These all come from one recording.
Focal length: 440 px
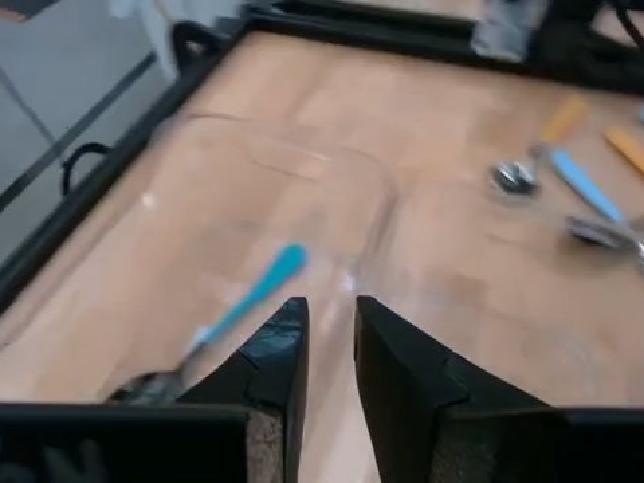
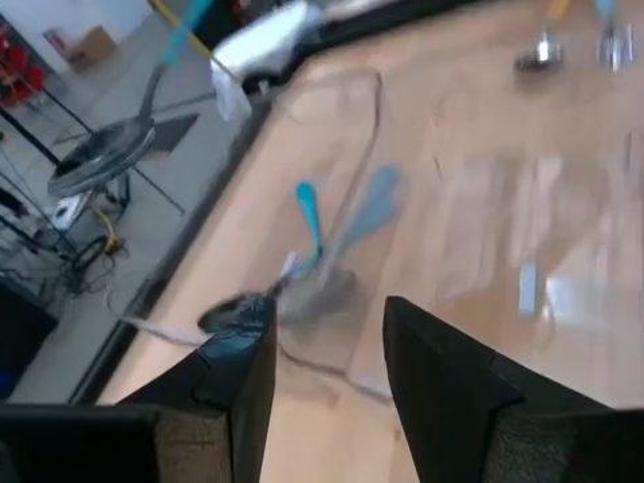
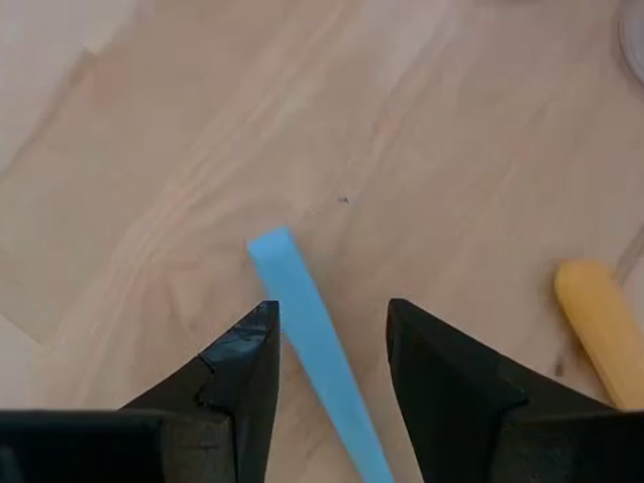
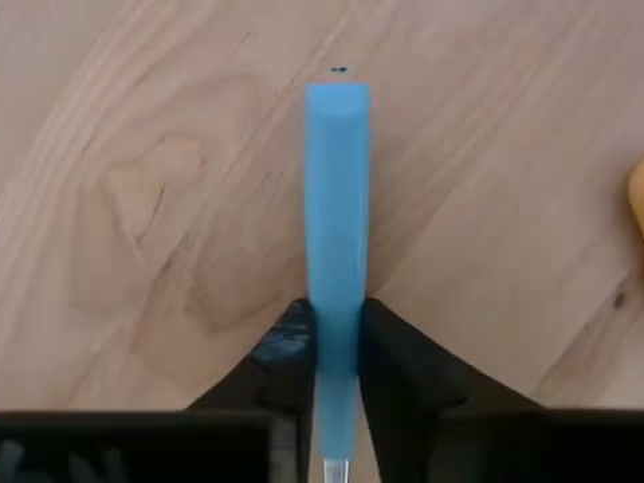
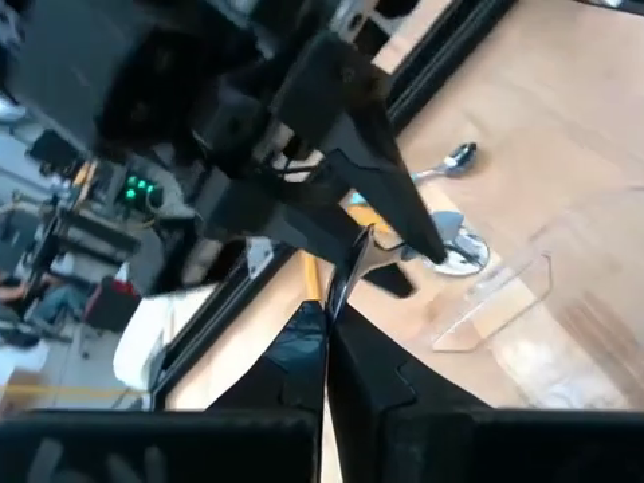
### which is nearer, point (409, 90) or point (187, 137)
point (187, 137)

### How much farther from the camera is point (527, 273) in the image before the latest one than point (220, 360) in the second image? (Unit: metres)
0.037 m

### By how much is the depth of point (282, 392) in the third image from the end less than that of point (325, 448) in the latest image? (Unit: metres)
0.246 m

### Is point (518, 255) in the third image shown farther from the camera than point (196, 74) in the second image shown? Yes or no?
no

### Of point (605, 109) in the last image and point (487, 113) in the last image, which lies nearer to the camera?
point (605, 109) in the last image

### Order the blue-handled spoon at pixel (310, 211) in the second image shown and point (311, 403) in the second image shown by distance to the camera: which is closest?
point (311, 403) in the second image shown

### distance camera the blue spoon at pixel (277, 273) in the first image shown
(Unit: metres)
0.355 m

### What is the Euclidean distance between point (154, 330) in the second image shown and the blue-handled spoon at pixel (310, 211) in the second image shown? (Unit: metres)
0.209 m

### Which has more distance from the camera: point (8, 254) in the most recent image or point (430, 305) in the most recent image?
point (8, 254) in the most recent image

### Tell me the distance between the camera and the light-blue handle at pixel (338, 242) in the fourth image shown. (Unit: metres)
0.095 m

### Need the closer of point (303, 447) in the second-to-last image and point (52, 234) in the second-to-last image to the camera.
point (303, 447) in the second-to-last image

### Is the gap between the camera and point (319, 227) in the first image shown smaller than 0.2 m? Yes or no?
no

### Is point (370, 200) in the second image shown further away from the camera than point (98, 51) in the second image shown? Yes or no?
no

